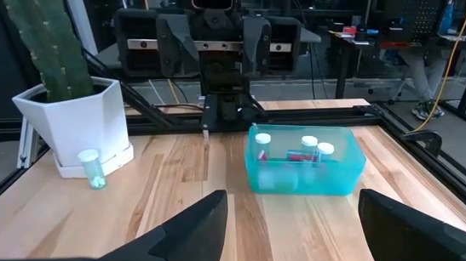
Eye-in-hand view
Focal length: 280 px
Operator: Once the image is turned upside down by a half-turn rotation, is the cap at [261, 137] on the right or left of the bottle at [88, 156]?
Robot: Left
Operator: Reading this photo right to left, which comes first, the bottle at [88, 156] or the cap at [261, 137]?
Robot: The cap
